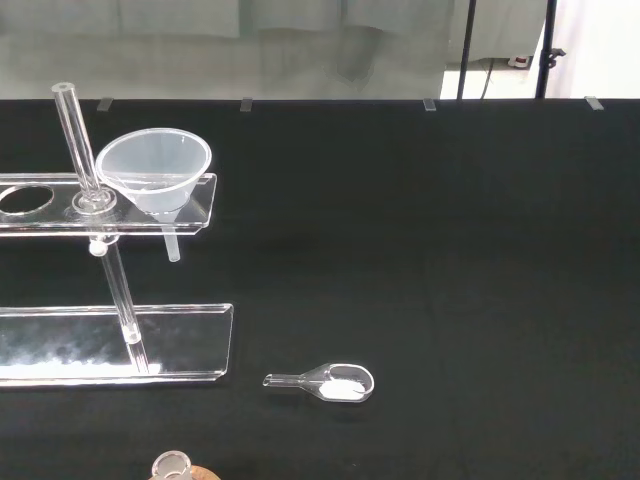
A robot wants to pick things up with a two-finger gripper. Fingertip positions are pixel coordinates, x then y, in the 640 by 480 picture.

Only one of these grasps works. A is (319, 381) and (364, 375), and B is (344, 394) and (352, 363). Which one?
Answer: B

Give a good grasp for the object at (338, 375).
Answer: [[335, 397], [347, 361]]

